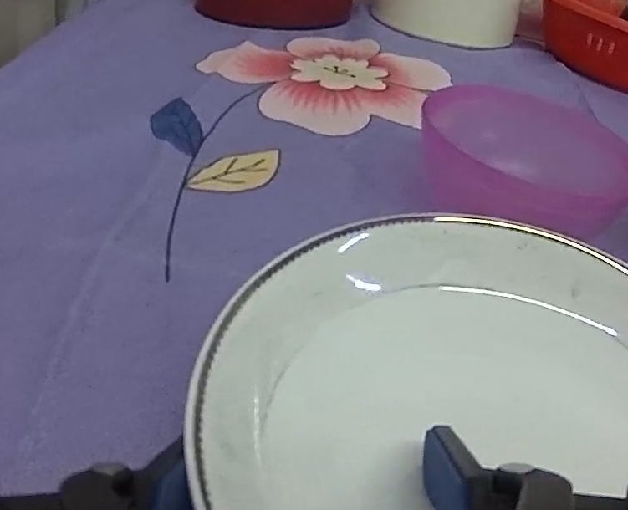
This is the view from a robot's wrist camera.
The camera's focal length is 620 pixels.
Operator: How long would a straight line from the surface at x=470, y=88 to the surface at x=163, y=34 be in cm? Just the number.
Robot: 24.1
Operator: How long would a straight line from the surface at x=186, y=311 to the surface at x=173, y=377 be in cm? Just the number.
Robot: 2.8
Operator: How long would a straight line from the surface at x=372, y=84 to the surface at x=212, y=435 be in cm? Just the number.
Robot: 28.7
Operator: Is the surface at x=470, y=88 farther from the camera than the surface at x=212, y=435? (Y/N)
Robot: Y
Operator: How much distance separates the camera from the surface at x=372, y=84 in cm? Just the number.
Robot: 37.4
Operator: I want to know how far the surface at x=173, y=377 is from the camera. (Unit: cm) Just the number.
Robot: 18.0
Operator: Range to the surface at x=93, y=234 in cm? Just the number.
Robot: 22.8
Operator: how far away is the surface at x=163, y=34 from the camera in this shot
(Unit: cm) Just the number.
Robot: 41.9
